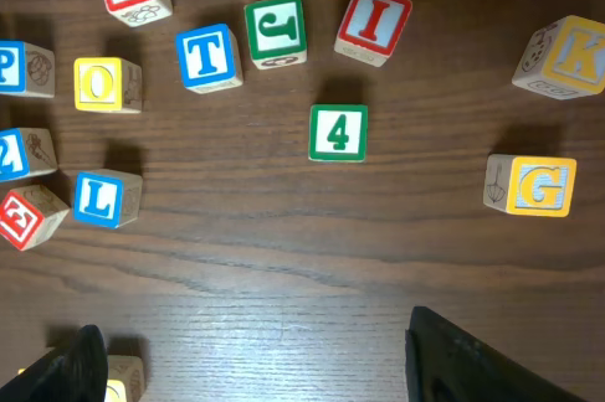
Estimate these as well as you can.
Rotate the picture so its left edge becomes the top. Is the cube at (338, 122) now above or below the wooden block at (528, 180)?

Above.

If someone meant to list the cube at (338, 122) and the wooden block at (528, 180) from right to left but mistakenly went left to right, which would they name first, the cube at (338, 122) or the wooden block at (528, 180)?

The cube.

